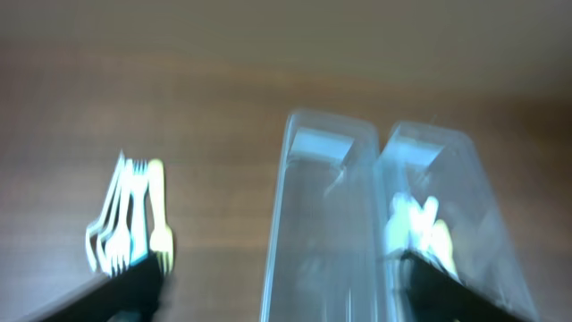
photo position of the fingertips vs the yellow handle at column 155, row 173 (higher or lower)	lower
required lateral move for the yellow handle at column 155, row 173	left
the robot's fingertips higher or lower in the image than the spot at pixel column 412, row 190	lower
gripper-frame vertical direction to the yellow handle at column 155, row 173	down
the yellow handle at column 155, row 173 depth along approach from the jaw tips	0.30m
